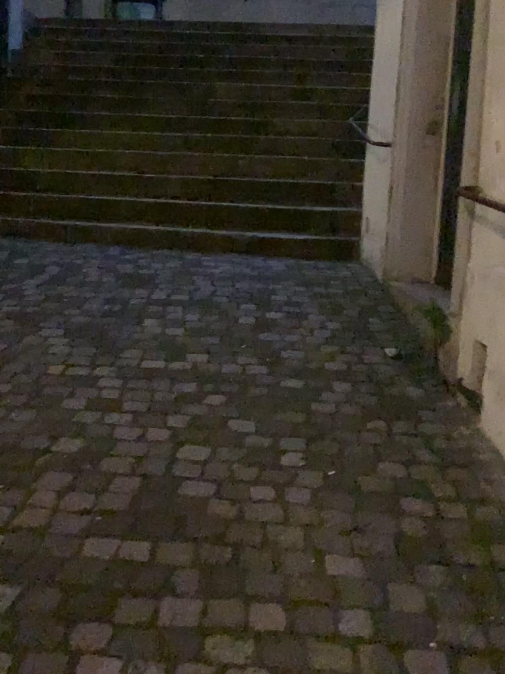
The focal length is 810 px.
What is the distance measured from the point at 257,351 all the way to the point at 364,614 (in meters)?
1.70

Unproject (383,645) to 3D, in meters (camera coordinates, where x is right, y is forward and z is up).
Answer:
(0.27, 1.72, -0.63)

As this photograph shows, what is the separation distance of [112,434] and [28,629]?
94 centimetres

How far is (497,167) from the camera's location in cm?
268

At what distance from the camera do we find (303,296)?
4.15m

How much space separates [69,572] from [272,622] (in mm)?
486

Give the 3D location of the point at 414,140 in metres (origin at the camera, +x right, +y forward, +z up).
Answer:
(0.82, 4.09, 1.00)

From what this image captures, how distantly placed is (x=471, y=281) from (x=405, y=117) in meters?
1.49

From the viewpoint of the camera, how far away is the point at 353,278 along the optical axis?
4505mm

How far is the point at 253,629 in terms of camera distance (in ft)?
5.75

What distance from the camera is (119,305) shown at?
12.9 feet

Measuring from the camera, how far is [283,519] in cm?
218

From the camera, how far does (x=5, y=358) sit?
10.5ft

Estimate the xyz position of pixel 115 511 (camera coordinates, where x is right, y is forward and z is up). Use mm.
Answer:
(-362, 2172, -459)

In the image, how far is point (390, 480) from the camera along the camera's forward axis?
7.95 ft

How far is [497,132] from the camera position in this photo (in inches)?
105

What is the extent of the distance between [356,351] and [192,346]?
27.5 inches

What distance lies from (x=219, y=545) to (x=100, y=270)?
2.75 meters
